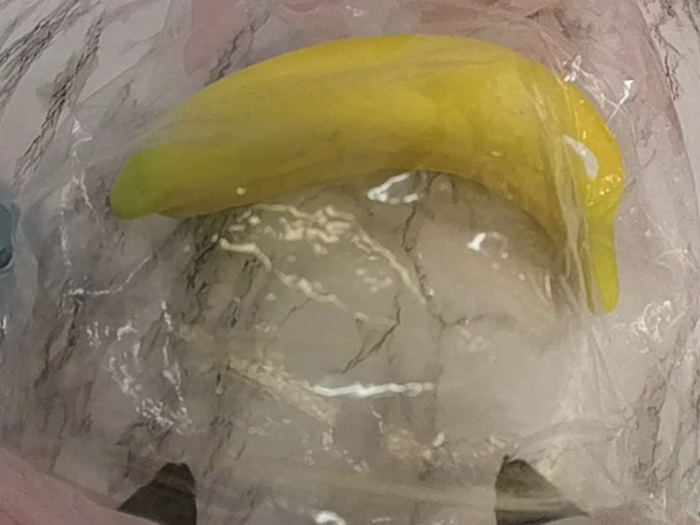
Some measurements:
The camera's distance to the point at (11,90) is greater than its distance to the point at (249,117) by 10 cm.
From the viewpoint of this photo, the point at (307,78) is 10 cm away.
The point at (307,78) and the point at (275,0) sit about 15 cm from each other.
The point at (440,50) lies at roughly 11 cm from the camera.
